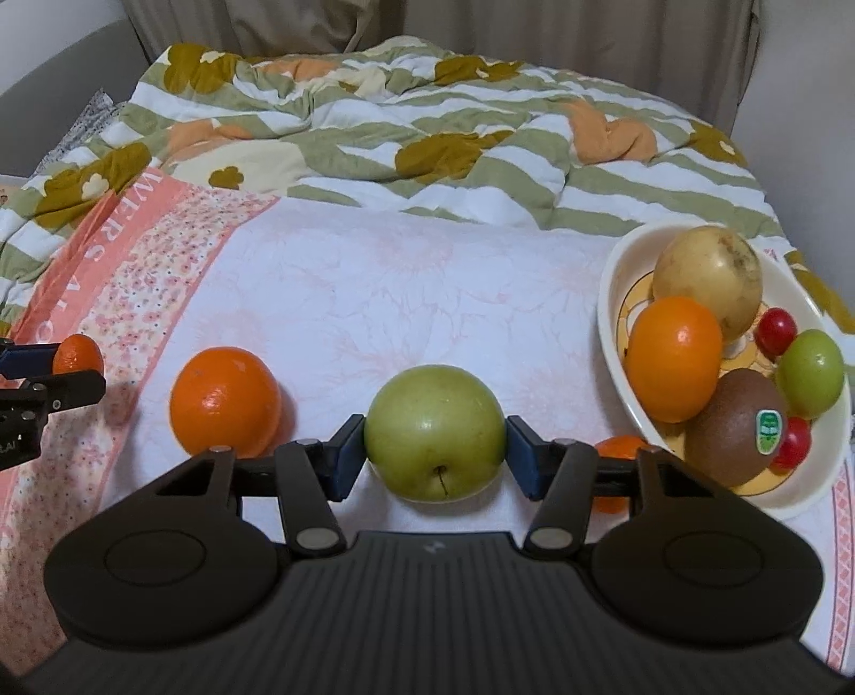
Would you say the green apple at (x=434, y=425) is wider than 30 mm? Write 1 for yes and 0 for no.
1
